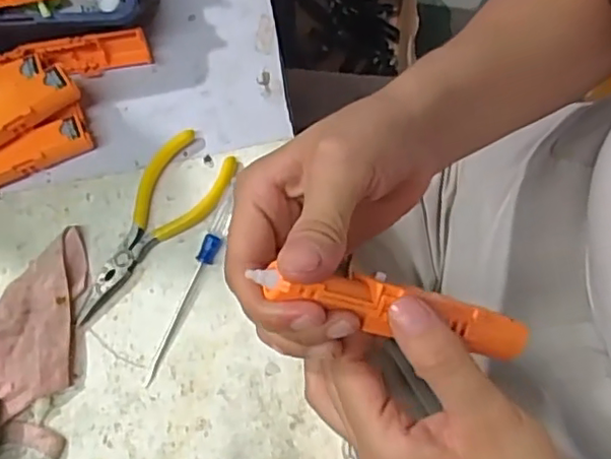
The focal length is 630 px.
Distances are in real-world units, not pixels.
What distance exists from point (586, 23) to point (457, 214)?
0.155 metres

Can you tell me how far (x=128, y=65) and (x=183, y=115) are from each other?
0.169 feet

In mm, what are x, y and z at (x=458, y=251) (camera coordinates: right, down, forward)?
(106, 15, 435)

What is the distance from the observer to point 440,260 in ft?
1.501

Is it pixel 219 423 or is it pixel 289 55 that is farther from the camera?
pixel 289 55

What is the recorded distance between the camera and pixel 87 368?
353 millimetres

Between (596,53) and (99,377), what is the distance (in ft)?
1.078

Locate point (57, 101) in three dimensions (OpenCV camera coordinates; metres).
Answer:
(-0.145, -0.075, 0.367)

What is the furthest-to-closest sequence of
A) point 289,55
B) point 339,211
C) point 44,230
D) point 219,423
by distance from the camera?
point 289,55
point 44,230
point 219,423
point 339,211

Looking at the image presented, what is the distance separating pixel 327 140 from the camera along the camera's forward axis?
0.231 metres

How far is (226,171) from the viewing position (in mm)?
376

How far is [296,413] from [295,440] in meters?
0.013

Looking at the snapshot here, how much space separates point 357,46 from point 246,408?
0.915 metres

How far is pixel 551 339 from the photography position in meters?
0.361

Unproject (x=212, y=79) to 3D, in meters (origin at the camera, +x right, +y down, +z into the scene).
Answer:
(-0.059, -0.095, 0.400)

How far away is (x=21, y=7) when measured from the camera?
0.359m

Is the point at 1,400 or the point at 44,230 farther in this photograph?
the point at 44,230

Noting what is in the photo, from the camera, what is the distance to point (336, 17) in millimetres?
1137

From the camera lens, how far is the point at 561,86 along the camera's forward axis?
344 millimetres

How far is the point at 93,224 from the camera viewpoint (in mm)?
377

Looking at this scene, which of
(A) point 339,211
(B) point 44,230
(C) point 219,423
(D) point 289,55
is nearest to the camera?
(A) point 339,211

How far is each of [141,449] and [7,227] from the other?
0.512 feet
